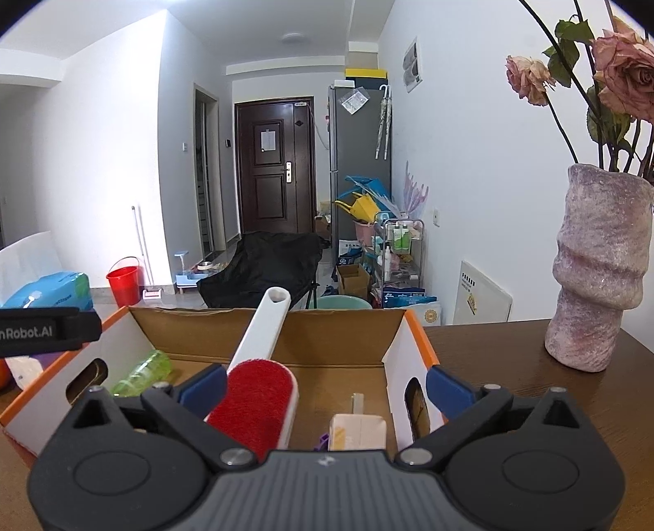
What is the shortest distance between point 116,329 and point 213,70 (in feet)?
13.477

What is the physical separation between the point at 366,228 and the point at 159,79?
2225 millimetres

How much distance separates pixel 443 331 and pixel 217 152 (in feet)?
12.733

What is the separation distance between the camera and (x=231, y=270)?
4.972 feet

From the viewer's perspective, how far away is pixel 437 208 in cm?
157.9

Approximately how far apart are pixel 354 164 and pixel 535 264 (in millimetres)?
2178

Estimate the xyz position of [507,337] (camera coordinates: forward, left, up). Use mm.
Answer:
(357, -247, -93)

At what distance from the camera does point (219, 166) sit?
363.7cm

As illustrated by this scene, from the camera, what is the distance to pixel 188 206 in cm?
285.2

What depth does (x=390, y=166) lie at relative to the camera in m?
2.675

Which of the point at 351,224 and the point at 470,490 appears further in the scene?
the point at 351,224

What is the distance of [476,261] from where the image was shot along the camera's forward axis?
44.76 inches

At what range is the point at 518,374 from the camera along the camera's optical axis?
27.9cm

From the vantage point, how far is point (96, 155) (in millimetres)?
2080

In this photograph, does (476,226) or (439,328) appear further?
(476,226)

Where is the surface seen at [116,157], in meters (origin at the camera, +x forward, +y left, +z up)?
(2.104, 1.831, 1.001)

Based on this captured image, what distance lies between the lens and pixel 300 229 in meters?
4.571

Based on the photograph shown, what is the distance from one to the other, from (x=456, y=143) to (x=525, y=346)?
1196 mm

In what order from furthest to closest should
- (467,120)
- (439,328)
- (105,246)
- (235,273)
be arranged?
(105,246) > (235,273) > (467,120) > (439,328)

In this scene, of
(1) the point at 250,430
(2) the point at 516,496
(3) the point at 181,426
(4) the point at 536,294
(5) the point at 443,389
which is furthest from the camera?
(4) the point at 536,294

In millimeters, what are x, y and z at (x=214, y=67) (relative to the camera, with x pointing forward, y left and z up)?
(3198, 1449, 2634)

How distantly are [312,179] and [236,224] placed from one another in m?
1.303
